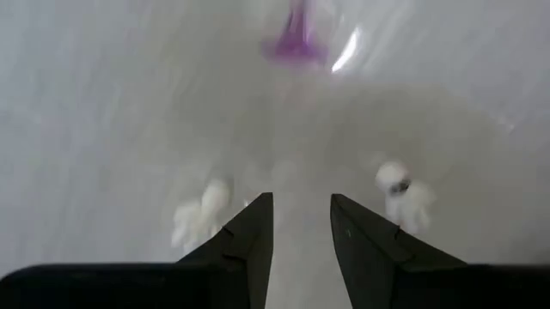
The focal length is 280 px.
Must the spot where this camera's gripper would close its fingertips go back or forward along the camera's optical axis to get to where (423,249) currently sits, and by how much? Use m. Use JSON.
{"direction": "back", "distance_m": 0.045}

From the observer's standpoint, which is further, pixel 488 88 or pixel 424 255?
pixel 488 88

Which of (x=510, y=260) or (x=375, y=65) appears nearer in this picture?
(x=375, y=65)

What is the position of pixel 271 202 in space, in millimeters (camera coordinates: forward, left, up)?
(103, 2, -17)

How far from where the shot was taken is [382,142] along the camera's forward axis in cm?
12.0

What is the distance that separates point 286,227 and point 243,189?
2.9 centimetres

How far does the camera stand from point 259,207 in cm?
9.1

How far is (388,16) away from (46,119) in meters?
0.136

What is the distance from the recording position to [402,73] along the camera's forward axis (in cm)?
10.9

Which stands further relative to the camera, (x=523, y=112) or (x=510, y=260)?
(x=510, y=260)

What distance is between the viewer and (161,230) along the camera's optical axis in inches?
5.10

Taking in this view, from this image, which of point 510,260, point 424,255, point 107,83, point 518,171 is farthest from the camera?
point 510,260

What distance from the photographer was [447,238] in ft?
0.469

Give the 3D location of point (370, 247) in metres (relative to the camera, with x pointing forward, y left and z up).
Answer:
(0.070, -0.023, -0.023)

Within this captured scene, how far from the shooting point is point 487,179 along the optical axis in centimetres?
13.1

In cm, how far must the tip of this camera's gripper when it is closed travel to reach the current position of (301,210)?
2.2

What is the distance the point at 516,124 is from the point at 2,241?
237 millimetres

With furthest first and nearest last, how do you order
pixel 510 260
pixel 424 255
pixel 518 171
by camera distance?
pixel 510 260
pixel 518 171
pixel 424 255

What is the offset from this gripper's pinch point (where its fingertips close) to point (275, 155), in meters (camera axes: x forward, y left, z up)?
(0.009, 0.011, 0.020)

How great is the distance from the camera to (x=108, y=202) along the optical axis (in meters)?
0.122

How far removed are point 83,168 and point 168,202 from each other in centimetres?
3.7

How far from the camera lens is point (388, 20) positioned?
0.334 ft

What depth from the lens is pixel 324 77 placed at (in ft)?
0.355

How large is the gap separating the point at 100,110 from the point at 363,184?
11.5 cm

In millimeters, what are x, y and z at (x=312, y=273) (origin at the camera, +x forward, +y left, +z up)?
(146, -18, -61)

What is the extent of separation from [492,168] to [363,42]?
0.286 ft

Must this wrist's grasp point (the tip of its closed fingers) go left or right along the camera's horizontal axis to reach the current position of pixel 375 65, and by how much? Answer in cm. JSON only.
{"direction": "right", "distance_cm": 2.8}
